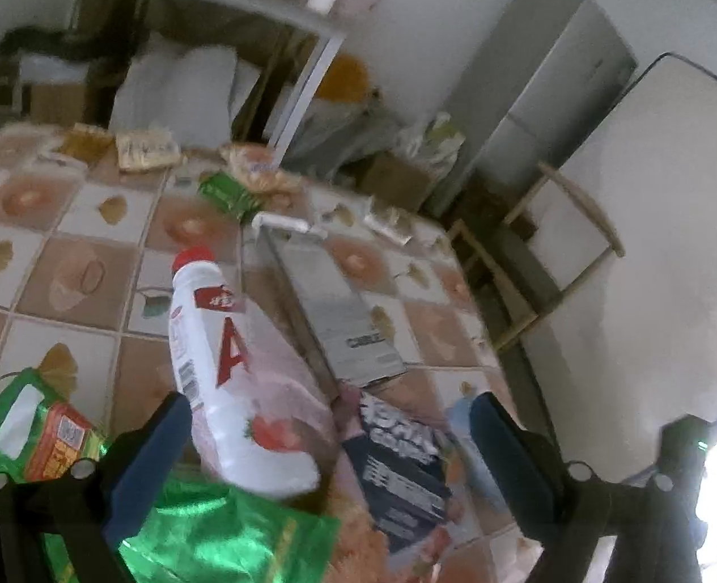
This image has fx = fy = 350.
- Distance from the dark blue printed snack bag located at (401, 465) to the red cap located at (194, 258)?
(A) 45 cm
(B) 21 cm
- B
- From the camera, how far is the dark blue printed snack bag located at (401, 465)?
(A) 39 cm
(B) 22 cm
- B
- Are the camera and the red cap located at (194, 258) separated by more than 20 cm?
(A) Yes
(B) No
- A
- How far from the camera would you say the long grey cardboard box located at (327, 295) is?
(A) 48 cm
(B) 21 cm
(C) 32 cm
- C
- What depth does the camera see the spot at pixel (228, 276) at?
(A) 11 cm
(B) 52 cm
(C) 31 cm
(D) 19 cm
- C
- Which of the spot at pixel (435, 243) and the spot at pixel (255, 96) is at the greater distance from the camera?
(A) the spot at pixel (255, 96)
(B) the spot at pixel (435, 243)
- A
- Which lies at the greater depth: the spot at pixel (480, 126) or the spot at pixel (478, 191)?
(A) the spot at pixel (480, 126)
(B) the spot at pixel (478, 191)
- A
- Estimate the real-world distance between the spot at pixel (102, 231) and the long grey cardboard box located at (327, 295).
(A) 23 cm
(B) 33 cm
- A
